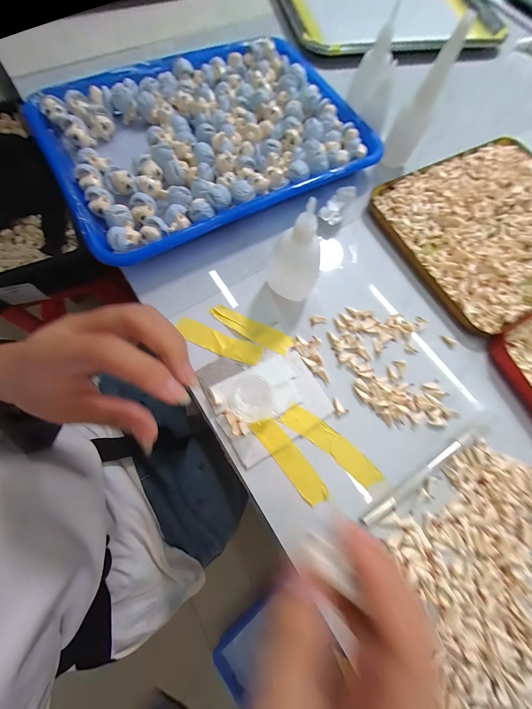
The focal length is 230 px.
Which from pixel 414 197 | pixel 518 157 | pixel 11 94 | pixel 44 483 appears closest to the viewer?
pixel 44 483

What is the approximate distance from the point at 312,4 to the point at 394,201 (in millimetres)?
475

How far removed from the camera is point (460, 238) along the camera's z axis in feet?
0.836

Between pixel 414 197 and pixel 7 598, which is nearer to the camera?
pixel 7 598

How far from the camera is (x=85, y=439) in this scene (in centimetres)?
26.0

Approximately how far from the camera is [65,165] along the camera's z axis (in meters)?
0.242

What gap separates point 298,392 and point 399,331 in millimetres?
118

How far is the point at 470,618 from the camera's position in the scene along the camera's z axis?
0.163 m

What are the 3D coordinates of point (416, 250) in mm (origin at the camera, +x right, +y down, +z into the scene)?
(163, -112, 250)

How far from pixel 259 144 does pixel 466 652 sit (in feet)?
1.524

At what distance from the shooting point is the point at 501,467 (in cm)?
19.2

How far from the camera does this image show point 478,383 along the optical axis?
0.219 m

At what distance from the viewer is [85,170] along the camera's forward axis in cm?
22.5

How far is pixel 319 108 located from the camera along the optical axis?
0.283 m

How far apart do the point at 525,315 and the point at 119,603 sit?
51.8 centimetres

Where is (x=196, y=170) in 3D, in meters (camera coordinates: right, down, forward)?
(-0.072, -0.190, 0.238)

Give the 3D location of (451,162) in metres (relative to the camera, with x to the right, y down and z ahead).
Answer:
(0.227, -0.235, 0.282)

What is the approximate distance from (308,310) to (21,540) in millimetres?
290

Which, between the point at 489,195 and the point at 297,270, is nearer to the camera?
the point at 297,270

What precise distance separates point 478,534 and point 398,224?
29.0 cm

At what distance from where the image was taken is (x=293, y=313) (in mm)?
227

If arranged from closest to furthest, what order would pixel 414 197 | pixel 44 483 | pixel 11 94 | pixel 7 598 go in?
pixel 7 598 < pixel 44 483 < pixel 414 197 < pixel 11 94

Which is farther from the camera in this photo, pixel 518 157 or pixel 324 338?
pixel 518 157
